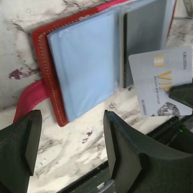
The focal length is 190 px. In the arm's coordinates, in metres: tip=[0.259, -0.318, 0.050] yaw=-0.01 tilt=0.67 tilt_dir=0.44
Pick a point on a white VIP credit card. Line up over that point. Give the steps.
White VIP credit card: pixel (162, 84)
Where the gripper would land: (55, 98)
Offset right in the picture ≈ 0.098 m
Offset up in the picture ≈ -0.002 m
Picture right, in the arm's axes = (cos(yaw), sin(yaw)) = (cos(-0.01), sin(-0.01)) = (1.000, -0.010)
Picture up, in the arm's axes = (-sin(yaw), cos(yaw)) = (0.010, 1.000)
Move = offset right · picture right + offset up · picture up = 0.098 · (1.000, -0.010) + (-0.002) · (0.010, 1.000) = (0.098, -0.003) m
Goal = tip + move = (0.259, -0.318) + (0.098, -0.003) = (0.357, -0.321) m
Length of the move = √(0.098² + (-0.003)²) = 0.098 m
Lined up before the move (within 0.02 m)? 0.098 ≥ 0.02, so no
